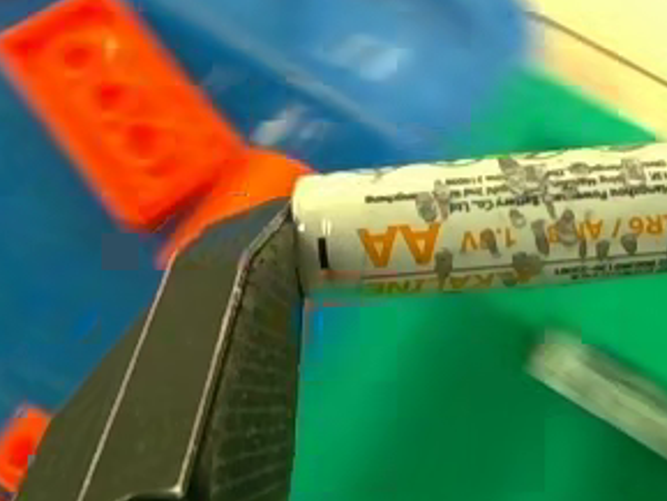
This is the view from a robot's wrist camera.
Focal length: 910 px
closer to camera: the spot at pixel (201,91) or the spot at pixel (324,248)? Answer: spot at pixel (324,248)
depth check: the spot at pixel (490,437) beyond the white AA battery seen at (525,220)? Answer: Yep.
Which one is less deep in the scene, the spot at pixel (271,257) or the spot at pixel (469,38)? Answer: spot at pixel (271,257)
How far is it from the white AA battery seen at (525,220) over to the spot at pixel (490,437), in inches? No need to be exact. Answer: 4
